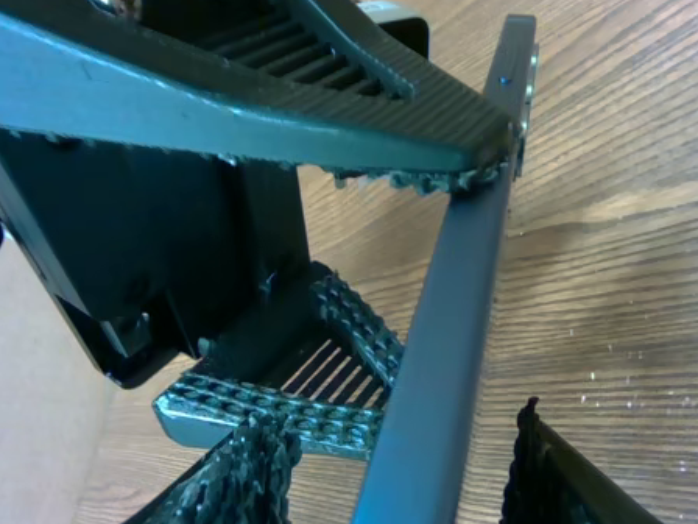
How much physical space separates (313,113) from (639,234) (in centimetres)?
20.0

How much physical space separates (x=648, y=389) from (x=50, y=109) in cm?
21.2

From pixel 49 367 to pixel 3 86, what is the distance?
0.745 metres

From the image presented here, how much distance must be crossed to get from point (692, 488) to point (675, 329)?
0.194 ft

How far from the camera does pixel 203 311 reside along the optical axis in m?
0.150

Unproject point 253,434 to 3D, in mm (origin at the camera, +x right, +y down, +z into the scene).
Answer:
(-15, 28, 85)

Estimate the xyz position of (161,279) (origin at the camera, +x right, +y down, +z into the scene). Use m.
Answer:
(-0.046, 0.004, 0.130)

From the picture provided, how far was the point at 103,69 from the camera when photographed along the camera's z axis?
0.236 ft

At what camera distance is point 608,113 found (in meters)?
0.251

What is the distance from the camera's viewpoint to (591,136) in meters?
0.254

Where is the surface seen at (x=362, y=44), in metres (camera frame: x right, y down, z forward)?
(0.002, -0.037, 0.085)

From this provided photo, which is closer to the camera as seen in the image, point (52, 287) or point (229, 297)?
point (52, 287)

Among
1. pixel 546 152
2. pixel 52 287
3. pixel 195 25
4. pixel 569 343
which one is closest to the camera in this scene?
pixel 195 25

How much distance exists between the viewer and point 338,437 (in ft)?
0.408

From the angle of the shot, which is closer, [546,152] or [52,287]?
[52,287]

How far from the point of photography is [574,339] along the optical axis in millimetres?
225

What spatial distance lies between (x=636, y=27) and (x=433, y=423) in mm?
288

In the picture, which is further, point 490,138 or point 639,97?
point 639,97

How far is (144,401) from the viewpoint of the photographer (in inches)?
25.66

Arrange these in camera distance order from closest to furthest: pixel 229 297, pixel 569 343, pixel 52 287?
pixel 52 287 → pixel 229 297 → pixel 569 343

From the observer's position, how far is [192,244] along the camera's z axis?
0.136 metres

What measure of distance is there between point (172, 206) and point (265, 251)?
0.035 metres

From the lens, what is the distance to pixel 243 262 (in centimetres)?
15.5
